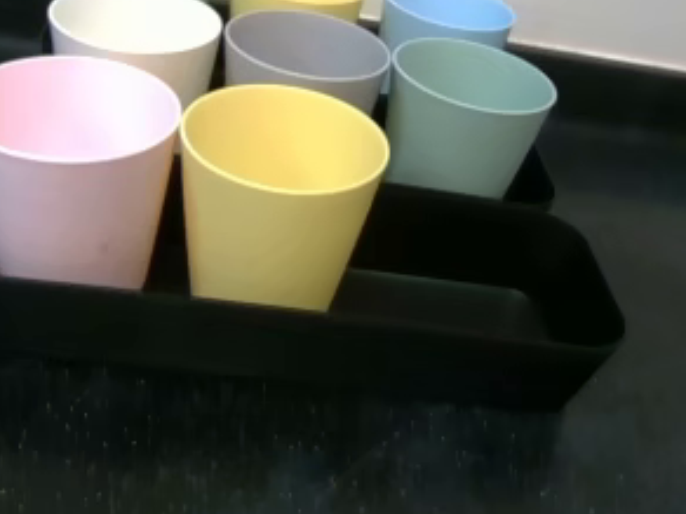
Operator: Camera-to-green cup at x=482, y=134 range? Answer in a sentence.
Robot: The image puts the green cup at x=482, y=134 at a depth of 328 mm.
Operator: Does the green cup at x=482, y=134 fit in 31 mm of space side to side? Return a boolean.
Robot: false
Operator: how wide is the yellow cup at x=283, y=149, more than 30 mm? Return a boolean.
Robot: true
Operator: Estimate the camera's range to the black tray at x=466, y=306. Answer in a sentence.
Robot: From where the picture was taken, the black tray at x=466, y=306 is about 345 mm away.
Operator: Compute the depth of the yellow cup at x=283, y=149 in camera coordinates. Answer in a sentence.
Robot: In camera coordinates, the yellow cup at x=283, y=149 has a depth of 306 mm.
